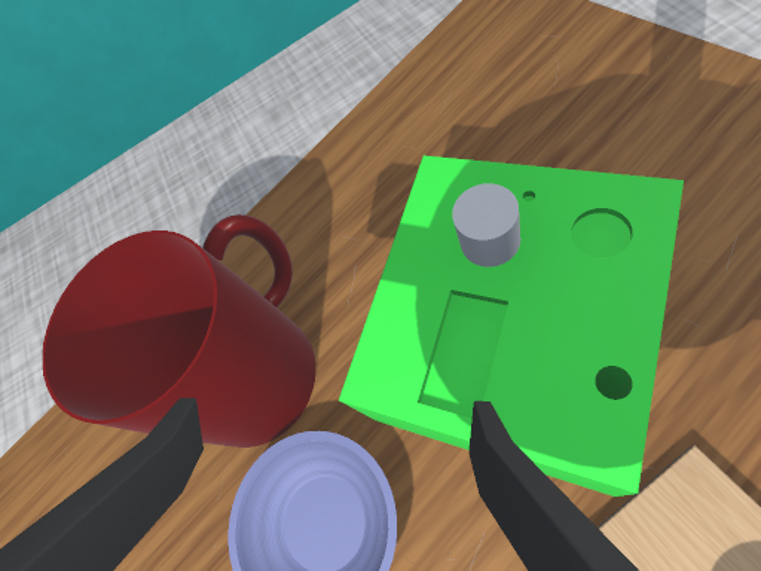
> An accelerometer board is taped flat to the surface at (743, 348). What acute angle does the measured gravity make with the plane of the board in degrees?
90
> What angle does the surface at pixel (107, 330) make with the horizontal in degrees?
90
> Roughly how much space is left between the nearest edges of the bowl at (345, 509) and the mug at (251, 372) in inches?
0.4
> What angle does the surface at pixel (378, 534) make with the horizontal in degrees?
46
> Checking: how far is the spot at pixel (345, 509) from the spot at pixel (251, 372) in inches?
3.3
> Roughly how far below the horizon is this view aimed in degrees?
61
